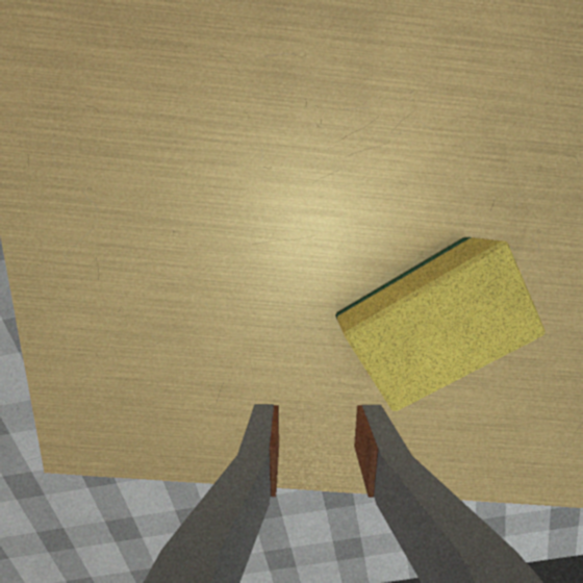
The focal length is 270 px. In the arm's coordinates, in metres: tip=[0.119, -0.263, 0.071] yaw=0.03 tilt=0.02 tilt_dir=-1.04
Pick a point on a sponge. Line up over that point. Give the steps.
Sponge: at (441, 320)
Where the gripper would land: (306, 344)
Error right in the picture ~ 0.067 m
Error up in the picture ~ 0.030 m
Picture right, in the arm's axes = (cos(yaw), sin(yaw)) = (cos(0.03), sin(0.03)) = (1.000, 0.030)
Picture up, in the arm's axes = (-sin(yaw), cos(yaw)) = (-0.030, 1.000)
Move = error right * picture right + error up * picture up = 0.067 * (1.000, 0.030) + 0.030 * (-0.030, 1.000) = (0.066, 0.032) m
Target = tip + move = (0.119, -0.263) + (0.066, 0.032) = (0.185, -0.231) m
Distance to move = sqrt(0.066**2 + 0.032**2) = 0.073 m
Lined up before the move (within 0.02 m)? 0.073 >= 0.02, so no
